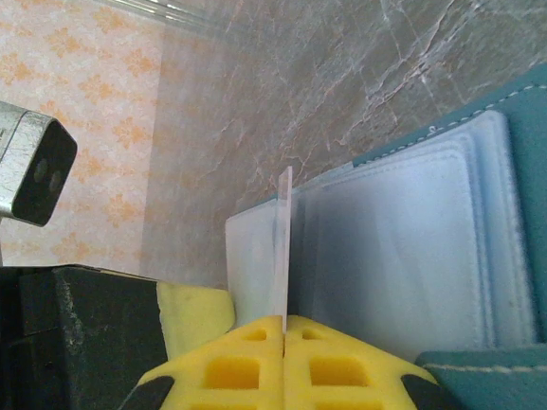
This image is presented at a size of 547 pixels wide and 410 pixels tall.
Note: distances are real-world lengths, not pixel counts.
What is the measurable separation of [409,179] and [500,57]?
31mm

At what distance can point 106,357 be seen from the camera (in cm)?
12.9

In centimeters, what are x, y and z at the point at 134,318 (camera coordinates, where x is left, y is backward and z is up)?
(4.9, -13.4, -4.0)

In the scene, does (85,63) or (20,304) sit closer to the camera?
(20,304)

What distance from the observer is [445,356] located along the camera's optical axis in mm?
67

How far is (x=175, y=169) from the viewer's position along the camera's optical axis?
37.5 centimetres

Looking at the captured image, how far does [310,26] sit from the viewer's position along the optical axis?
0.149 meters

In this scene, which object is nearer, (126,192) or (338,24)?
(338,24)

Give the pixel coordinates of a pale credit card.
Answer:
(284,245)

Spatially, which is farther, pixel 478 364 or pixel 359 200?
pixel 359 200

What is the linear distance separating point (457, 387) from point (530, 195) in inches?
1.39

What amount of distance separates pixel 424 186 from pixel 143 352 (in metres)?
0.110

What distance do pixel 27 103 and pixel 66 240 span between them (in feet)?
0.769

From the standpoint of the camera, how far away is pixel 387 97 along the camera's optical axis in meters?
0.102

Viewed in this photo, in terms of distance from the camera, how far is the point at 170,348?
0.137m

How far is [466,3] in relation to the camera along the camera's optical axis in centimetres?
8.1

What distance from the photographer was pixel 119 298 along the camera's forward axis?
0.437ft

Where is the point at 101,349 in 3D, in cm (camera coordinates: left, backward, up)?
(5.8, -12.8, -4.9)
